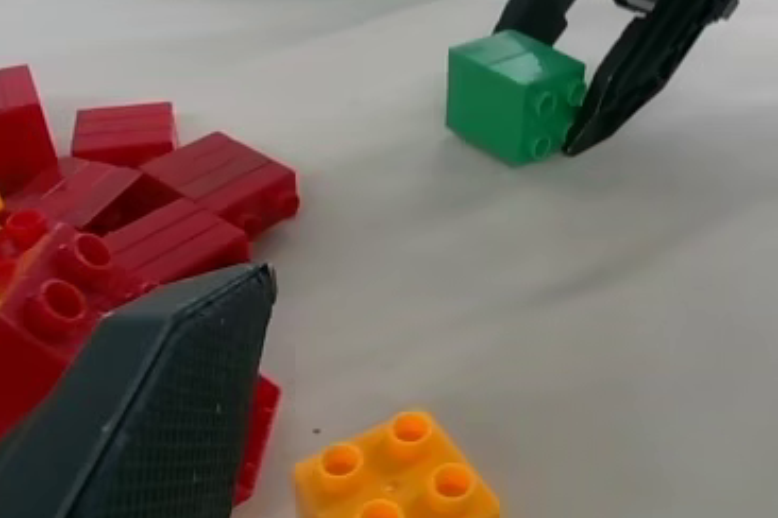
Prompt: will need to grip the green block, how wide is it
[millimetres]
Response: 48 mm

